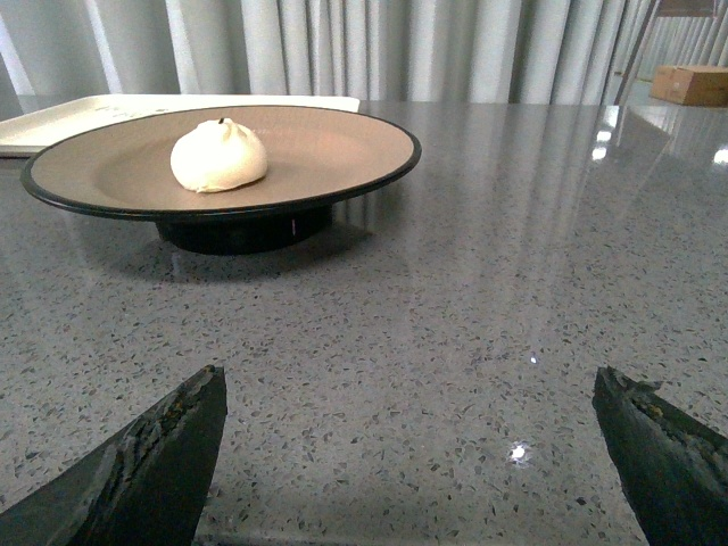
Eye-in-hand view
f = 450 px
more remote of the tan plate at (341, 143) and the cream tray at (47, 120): the cream tray
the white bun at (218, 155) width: 2 inches
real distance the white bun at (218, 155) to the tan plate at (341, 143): 4 inches
